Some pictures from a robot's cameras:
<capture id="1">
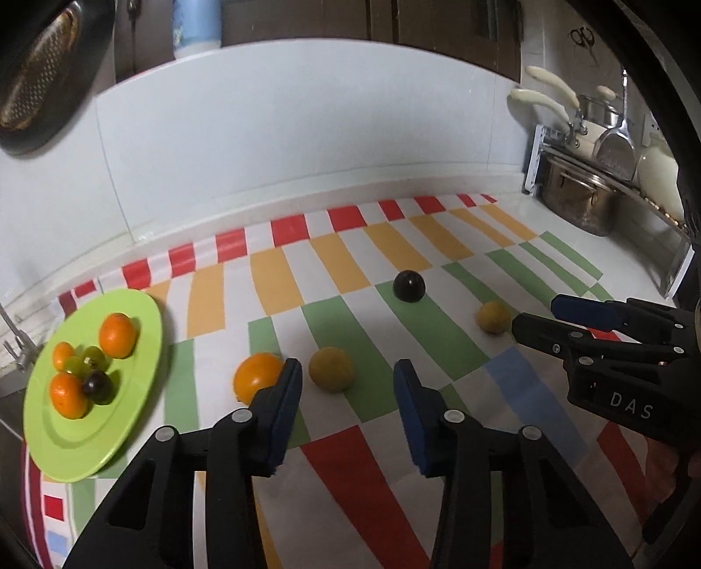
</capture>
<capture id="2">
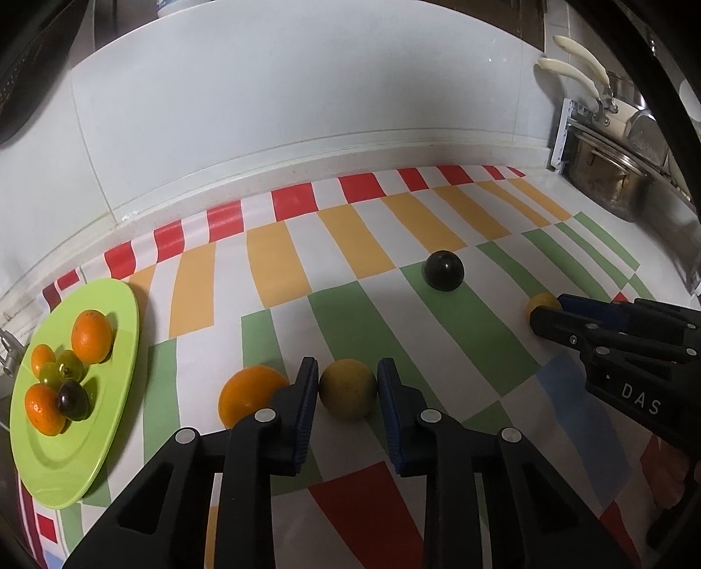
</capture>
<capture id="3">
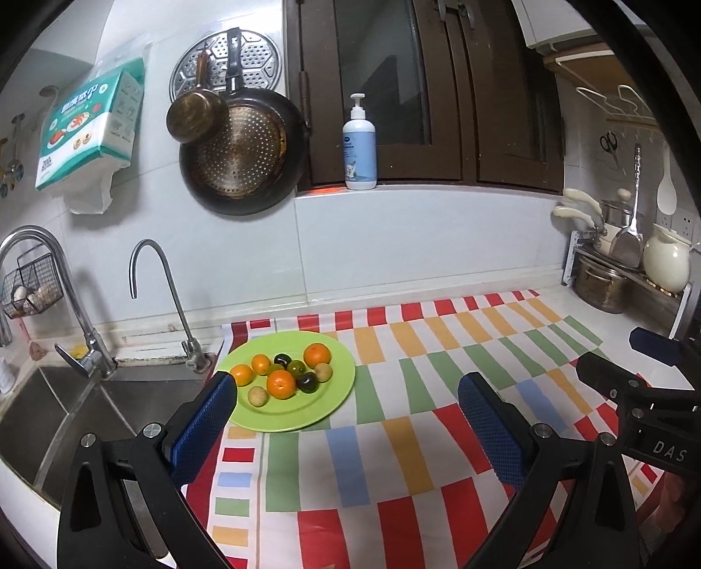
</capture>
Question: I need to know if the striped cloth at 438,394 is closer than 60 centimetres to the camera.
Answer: yes

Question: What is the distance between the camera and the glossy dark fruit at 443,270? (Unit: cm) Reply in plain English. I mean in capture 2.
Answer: The scene depth at the glossy dark fruit at 443,270 is 16.6 centimetres.

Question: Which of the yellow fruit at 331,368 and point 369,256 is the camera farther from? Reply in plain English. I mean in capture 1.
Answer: Between point 369,256 and the yellow fruit at 331,368, the one that lies farther from the camera is point 369,256.

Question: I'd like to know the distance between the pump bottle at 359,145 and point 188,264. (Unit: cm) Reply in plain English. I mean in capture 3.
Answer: A straight line from the pump bottle at 359,145 to point 188,264 would be 38.7 centimetres long.

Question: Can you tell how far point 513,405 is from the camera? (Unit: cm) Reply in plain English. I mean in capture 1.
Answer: Looking through the camera, point 513,405 is about 14.8 centimetres away.

